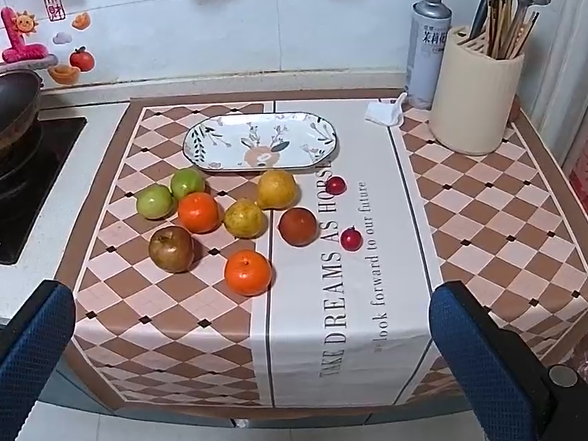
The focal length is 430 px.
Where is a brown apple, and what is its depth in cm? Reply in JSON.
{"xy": [171, 249], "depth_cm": 56.9}
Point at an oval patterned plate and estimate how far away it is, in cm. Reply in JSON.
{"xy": [259, 143], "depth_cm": 78.1}
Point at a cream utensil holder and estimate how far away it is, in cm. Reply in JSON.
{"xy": [475, 97], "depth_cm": 64.5}
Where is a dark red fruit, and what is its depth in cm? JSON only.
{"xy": [297, 226], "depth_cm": 59.4}
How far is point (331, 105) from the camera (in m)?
0.87
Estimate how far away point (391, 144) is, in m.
0.76
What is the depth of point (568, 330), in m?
0.52
